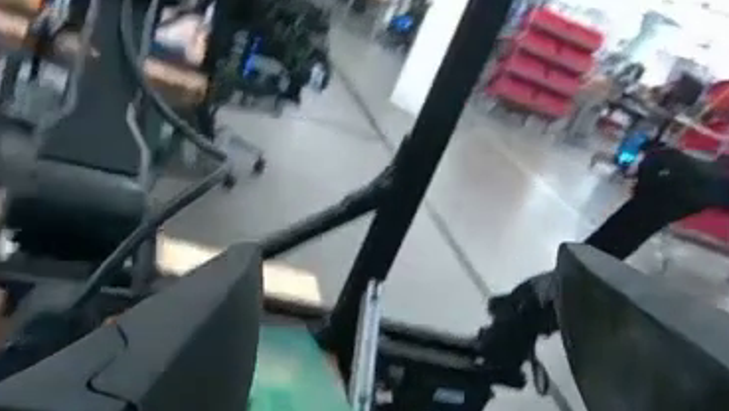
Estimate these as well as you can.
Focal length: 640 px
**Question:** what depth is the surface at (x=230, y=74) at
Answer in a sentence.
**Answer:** In this image, the depth of the surface at (x=230, y=74) is roughly 1.85 meters.

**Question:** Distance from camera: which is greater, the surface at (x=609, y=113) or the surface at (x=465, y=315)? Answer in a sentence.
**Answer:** For the surface at (x=609, y=113) versus the surface at (x=465, y=315), the deeper object is the surface at (x=609, y=113).

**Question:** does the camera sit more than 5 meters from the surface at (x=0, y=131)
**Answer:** No.

